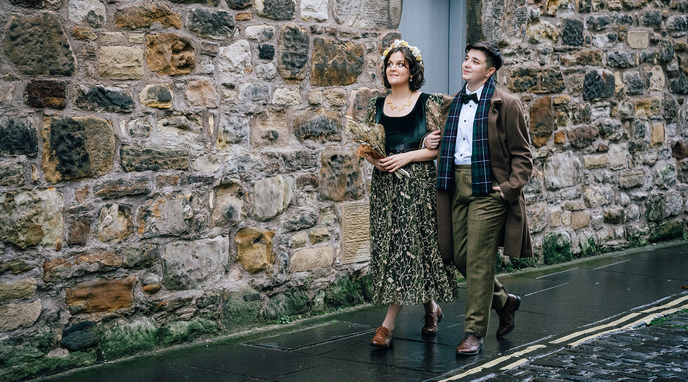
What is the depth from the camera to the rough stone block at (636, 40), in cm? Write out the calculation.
Edges: (627, 39), (648, 39)
True size across the view ≈ 25.6 cm
Apparent size = 648 - 627 = 21 px
Focal length ≈ 710 px
Depth = focal length · true size / apparent size = 710 · 25.6 / 21 = 865.5 cm
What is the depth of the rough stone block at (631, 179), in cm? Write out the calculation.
Edges: (619, 181), (643, 177)
True size across the view ≈ 29.2 cm
Apparent size = √((643 - 619)² + (181 - 177)²) = 24 px
Depth = focal length · true size / apparent size = 710 · 29.2 / 24 = 863.8 cm
